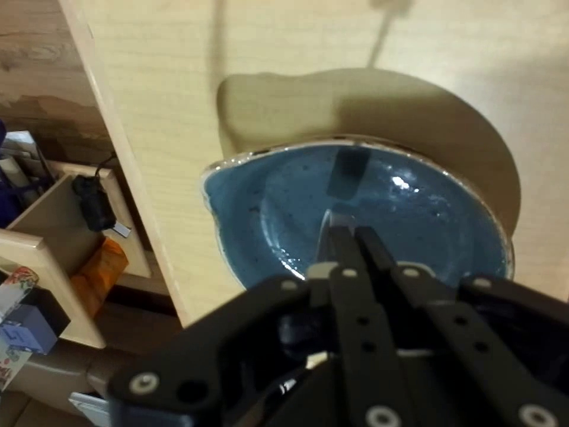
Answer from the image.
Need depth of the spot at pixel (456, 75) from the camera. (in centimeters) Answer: Approximately 21.6 centimeters.
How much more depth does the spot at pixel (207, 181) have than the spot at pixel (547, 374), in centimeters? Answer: About 13.5 centimeters further away.
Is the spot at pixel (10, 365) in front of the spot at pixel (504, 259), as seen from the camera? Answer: nope
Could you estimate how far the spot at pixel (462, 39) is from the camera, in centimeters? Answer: 20.5 centimeters.
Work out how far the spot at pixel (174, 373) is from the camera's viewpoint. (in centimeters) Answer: Somewhere near 8.7 centimeters.
